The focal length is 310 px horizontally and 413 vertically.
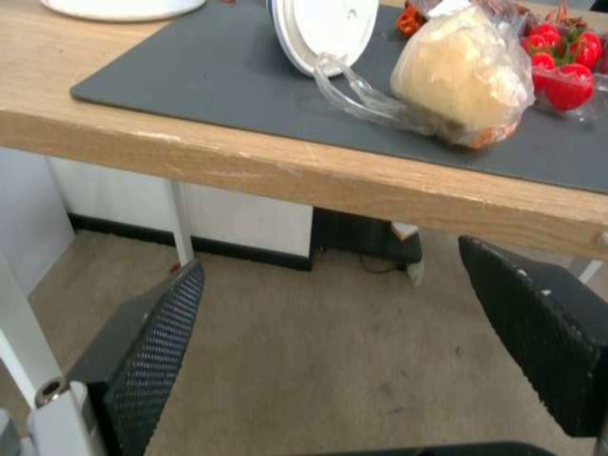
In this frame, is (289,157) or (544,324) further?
(289,157)

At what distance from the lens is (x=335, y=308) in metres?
1.040

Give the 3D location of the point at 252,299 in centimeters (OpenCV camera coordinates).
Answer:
(-16.8, 17.2, 102.5)

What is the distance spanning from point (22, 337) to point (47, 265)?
0.750 m

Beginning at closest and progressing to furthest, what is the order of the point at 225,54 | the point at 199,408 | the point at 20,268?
the point at 225,54, the point at 199,408, the point at 20,268

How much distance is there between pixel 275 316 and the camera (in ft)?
3.272

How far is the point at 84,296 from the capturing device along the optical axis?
3.380 ft

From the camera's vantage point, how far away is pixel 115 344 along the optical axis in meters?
0.078

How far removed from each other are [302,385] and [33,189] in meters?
0.986

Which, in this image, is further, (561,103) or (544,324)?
(561,103)

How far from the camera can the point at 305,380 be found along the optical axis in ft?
2.899

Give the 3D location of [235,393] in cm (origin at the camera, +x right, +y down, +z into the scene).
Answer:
(-18.6, 33.5, 84.3)

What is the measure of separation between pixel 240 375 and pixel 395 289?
59.3 centimetres

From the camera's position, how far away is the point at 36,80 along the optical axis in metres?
0.230

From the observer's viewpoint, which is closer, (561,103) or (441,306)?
(561,103)

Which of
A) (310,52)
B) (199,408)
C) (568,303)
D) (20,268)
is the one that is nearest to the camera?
(568,303)

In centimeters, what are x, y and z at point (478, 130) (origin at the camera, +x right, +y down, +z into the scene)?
(10.8, -4.6, 18.8)

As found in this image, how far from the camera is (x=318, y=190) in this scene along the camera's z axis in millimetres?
189

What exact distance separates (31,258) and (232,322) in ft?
2.267

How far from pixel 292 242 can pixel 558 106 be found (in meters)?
0.899

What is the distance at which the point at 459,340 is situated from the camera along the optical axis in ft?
3.353

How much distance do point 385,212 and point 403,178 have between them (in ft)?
0.060

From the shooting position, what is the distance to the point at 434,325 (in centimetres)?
104.8
